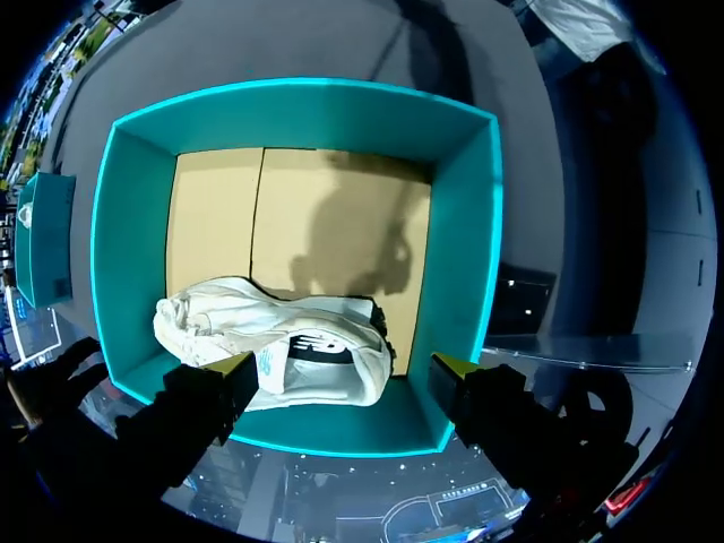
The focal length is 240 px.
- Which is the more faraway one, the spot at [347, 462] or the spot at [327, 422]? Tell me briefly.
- Farther: the spot at [347, 462]
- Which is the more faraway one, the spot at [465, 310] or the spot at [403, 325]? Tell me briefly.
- Farther: the spot at [403, 325]
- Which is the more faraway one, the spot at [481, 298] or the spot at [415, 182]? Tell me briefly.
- Farther: the spot at [415, 182]
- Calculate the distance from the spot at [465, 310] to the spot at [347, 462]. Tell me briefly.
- They're about 0.352 m apart.
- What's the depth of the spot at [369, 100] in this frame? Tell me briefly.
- It's 0.146 m away.
